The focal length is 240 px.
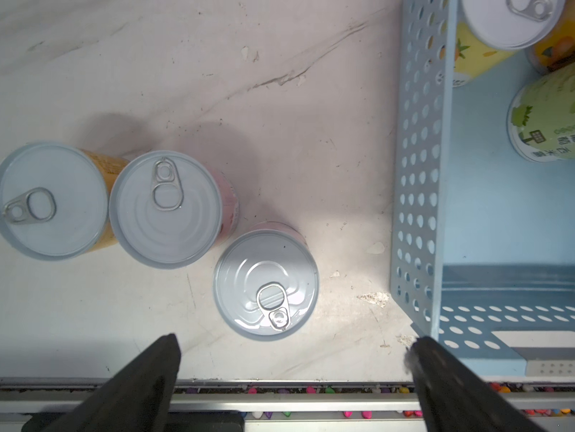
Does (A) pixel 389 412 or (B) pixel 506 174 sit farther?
(A) pixel 389 412

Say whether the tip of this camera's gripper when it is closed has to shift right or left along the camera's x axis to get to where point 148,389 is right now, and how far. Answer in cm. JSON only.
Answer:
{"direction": "left", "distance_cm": 5.0}

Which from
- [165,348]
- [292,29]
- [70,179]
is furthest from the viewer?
[292,29]

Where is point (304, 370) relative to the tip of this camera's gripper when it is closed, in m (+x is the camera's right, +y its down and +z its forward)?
(0.013, 0.093, 0.143)

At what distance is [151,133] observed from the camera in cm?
22.3

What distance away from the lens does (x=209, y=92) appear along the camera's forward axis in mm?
221

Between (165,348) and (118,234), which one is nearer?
(165,348)

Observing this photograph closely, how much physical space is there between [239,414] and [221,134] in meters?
0.255

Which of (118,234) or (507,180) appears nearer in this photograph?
(118,234)

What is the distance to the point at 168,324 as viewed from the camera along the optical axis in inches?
9.26

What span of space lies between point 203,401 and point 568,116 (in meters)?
0.388

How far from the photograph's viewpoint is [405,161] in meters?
0.201

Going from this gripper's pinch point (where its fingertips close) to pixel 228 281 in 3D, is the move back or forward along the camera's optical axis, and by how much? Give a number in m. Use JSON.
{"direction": "forward", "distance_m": 0.075}

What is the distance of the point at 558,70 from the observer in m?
0.196

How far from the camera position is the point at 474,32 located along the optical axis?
0.159m

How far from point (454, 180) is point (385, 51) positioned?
0.130 meters

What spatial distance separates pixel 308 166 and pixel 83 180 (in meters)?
0.167

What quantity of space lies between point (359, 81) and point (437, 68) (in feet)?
0.265

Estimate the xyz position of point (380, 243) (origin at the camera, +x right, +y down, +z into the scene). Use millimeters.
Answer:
(89, 24, 229)

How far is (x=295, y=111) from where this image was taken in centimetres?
22.1

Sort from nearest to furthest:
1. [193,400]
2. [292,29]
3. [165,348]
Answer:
[165,348] < [292,29] < [193,400]

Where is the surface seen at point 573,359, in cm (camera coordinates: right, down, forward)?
(18.9, 8.8, 15.3)

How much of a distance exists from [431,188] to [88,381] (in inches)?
13.21

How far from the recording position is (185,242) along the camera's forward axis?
169 millimetres

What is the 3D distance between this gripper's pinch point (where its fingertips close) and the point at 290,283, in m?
0.077

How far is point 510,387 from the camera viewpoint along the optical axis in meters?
0.253

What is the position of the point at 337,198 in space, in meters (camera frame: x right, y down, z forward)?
(0.047, -0.015, 0.226)
